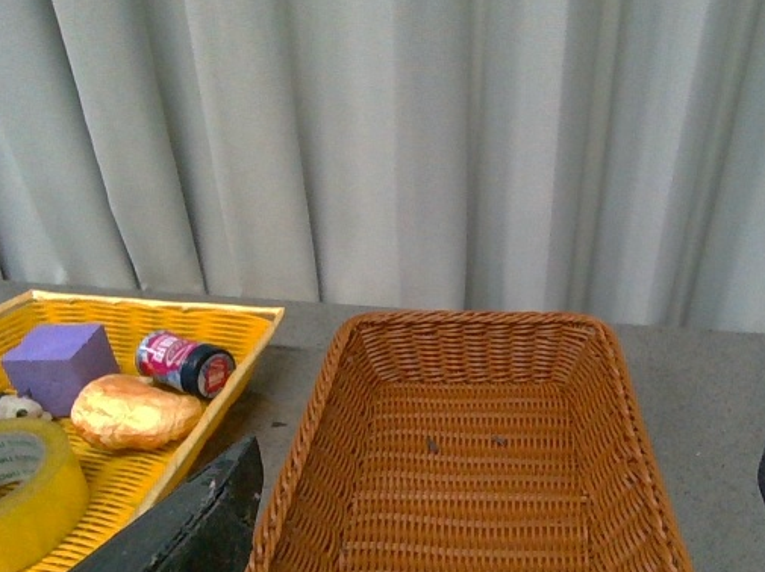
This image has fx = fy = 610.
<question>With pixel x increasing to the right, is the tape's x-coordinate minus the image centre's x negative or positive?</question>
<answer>Negative.</answer>
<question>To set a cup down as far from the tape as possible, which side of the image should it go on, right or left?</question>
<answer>Right.</answer>
